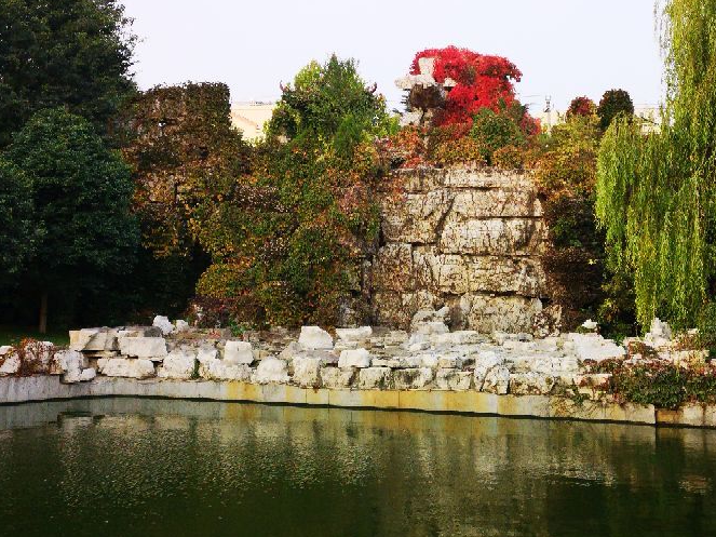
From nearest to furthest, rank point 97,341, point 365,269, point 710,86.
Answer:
point 710,86, point 97,341, point 365,269

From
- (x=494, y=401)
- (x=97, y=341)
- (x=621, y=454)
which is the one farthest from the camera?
(x=97, y=341)

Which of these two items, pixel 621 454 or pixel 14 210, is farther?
pixel 14 210

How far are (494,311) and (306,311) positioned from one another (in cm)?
424

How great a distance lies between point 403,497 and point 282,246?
35.0 feet

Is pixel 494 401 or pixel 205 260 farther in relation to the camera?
pixel 205 260

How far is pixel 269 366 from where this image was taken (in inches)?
634

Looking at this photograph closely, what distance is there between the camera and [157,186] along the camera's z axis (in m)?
21.9

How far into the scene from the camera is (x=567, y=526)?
862cm

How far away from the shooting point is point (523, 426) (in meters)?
13.7

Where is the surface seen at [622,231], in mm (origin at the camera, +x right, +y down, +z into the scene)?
(2537, -352, 8824)

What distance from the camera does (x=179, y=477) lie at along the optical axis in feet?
34.9

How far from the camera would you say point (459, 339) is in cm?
1838

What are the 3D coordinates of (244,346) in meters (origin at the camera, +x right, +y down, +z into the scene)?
(-1.95, 1.33, 16.46)

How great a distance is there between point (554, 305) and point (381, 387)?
6.16 meters

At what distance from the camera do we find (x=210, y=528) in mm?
8647

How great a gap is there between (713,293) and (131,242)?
38.9 ft

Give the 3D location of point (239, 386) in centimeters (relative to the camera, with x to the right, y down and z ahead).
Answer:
(-200, 198, 1622)

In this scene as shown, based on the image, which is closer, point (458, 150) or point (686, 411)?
point (686, 411)

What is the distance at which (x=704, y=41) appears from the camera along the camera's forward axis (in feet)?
23.7

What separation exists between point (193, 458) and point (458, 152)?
38.9ft

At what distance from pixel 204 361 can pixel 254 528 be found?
8203mm

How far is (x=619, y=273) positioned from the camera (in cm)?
1748
